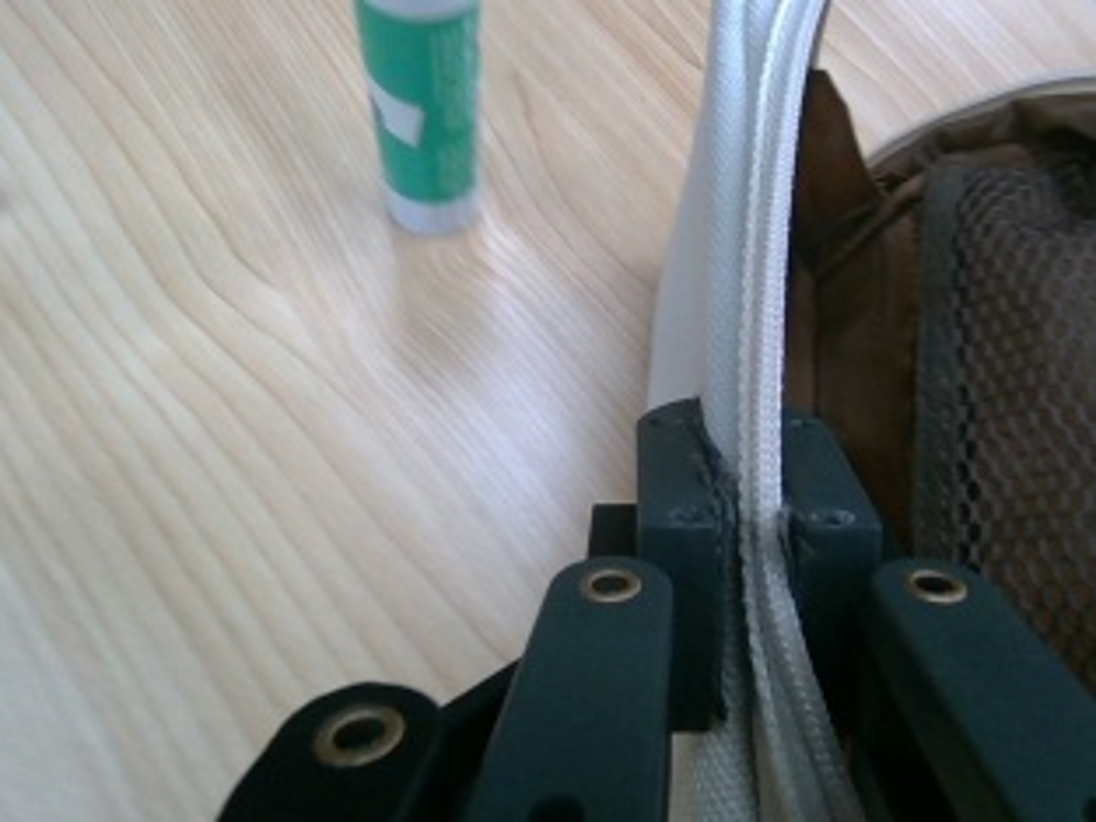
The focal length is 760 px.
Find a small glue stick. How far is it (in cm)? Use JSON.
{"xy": [421, 176], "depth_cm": 18.6}
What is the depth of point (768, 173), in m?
0.10
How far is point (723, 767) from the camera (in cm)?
8.3
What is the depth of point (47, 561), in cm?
15.9
